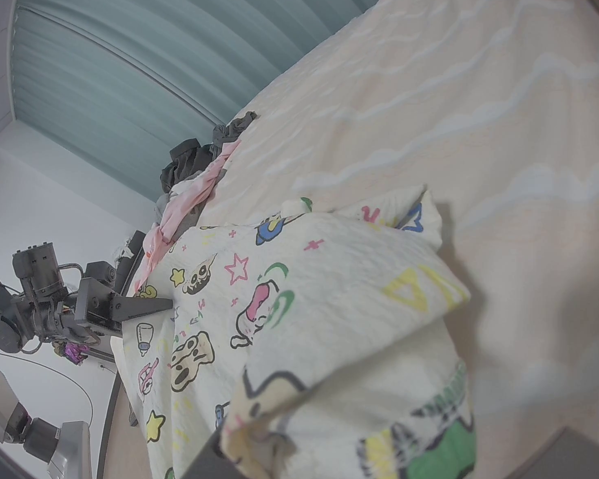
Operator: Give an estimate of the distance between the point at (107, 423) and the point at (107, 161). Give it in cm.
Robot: About 314.6 cm apart.
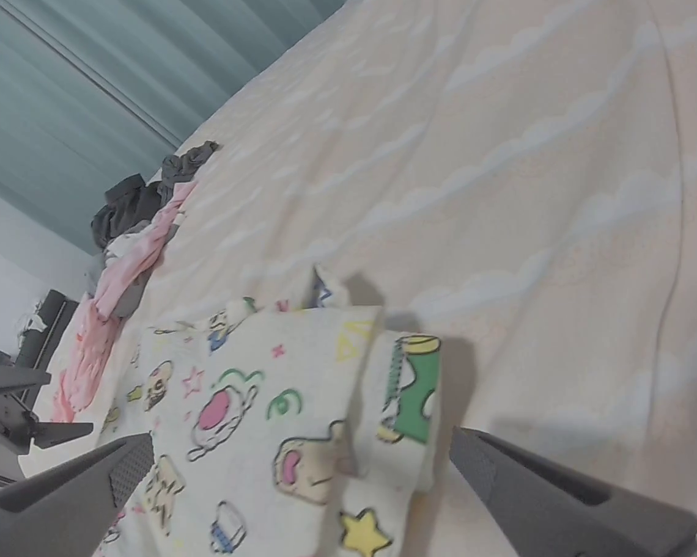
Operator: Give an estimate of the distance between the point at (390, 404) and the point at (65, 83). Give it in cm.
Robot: About 211.2 cm apart.
